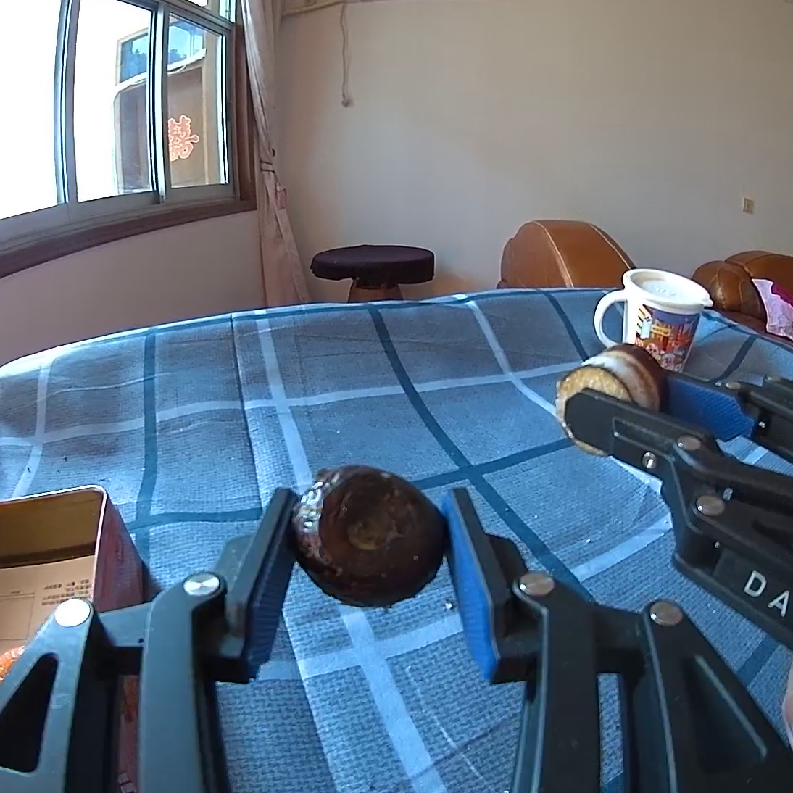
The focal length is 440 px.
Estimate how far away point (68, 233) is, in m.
1.042
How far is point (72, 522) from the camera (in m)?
0.187
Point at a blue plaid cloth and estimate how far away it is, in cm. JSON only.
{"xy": [372, 724], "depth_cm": 13.0}
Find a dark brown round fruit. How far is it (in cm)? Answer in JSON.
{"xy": [372, 538], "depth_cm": 9.9}
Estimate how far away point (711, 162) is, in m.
1.757
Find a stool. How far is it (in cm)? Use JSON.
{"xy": [375, 270], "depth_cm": 199.0}
